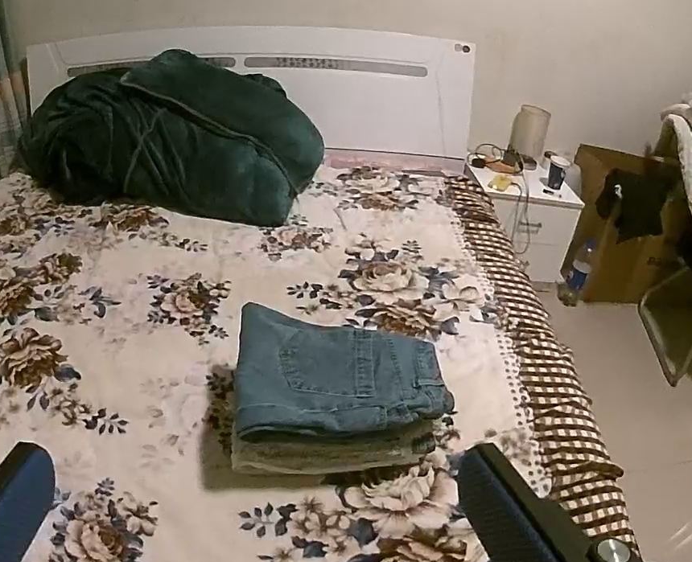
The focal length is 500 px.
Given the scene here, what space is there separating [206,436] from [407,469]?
0.35 metres

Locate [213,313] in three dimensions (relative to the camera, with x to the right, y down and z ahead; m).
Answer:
(-0.287, 0.072, 1.050)

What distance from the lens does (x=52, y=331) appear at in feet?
3.03

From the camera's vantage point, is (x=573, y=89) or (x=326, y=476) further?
(x=573, y=89)

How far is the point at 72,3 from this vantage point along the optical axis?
1.54 meters

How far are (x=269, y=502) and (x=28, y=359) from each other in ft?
1.90

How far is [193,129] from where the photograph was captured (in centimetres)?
137.2

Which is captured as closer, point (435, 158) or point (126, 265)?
point (126, 265)

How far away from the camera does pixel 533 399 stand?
36.53 inches

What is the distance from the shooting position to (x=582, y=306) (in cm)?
206.9

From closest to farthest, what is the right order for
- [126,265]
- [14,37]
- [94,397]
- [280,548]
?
[280,548] → [94,397] → [126,265] → [14,37]

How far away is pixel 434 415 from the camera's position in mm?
695

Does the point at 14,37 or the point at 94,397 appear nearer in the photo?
the point at 94,397

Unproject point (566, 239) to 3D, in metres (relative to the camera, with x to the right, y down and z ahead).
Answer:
(0.933, -0.178, 1.925)

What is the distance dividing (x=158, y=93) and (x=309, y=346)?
1022 mm

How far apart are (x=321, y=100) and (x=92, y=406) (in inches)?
56.30

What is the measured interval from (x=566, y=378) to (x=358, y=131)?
1267mm

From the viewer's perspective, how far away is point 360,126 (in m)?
1.88

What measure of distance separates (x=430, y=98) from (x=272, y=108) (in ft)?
2.19

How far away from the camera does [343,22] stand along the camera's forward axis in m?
1.71

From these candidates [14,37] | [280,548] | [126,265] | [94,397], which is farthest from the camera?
[14,37]

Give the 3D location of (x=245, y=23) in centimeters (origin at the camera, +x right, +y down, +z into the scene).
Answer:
(-34.7, -99.4, 169.0)

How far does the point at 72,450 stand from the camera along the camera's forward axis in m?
0.72
